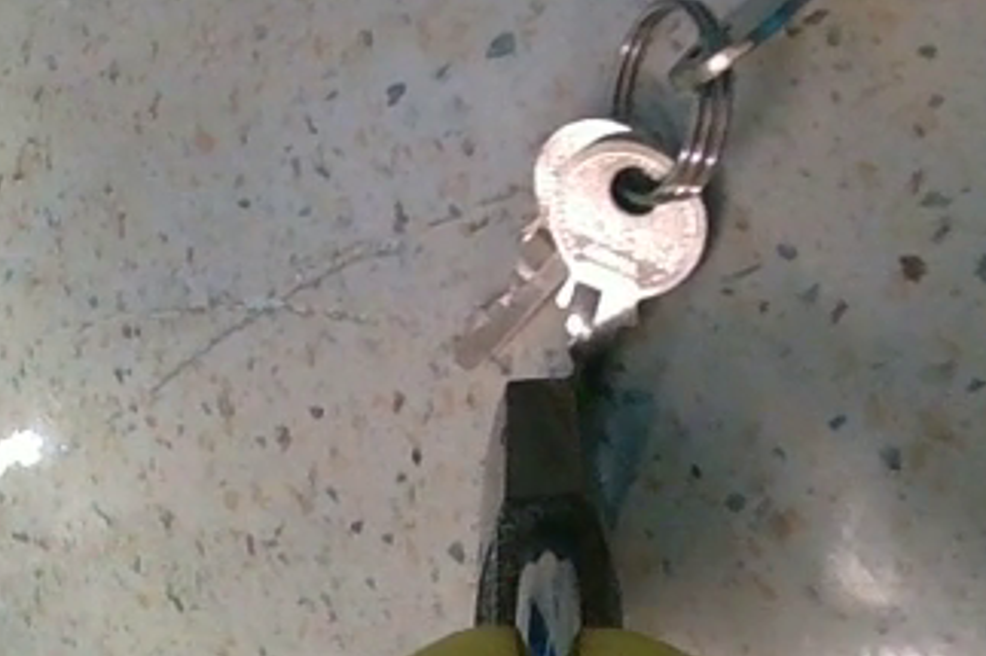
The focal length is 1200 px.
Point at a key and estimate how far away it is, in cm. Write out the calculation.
Location: (630, 257)
Opposite edges: (560, 174), (655, 297)
Apparent size = √((655 − 560)² + (297 − 174)²) = 155 px
Physical size ≈ 1.6 cm
Depth = focal length × physical size / apparent size = 1200 × 1.6 / 155 = 12.4 cm
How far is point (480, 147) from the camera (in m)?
0.140
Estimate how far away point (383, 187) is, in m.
0.152
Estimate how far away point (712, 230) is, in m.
0.119
